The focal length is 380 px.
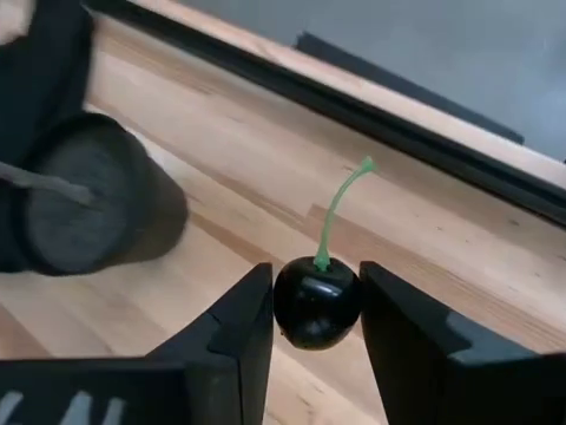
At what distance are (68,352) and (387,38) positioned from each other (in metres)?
0.407

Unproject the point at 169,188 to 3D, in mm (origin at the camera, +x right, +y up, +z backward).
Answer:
(-92, 20, -311)

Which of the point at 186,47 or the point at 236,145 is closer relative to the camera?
the point at 236,145

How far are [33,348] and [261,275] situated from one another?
0.378 metres

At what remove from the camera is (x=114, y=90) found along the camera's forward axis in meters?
0.405

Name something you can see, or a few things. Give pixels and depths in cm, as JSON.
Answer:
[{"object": "dark cherry", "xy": [315, 306], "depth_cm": 9.4}]

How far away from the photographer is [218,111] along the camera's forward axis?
0.363m

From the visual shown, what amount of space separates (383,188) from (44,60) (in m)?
0.380

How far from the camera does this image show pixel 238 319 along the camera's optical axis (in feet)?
0.233

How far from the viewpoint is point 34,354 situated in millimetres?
365

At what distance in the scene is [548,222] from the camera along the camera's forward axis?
0.899 feet

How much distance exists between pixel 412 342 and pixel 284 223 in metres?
0.256

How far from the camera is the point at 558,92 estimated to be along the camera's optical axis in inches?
11.24

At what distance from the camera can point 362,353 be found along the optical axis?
0.942 ft

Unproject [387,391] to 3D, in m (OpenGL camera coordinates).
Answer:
(0.023, -0.039, -0.083)

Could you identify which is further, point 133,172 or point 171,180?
point 171,180

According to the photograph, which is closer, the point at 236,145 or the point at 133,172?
the point at 133,172

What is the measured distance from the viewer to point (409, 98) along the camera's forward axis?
31.8 centimetres
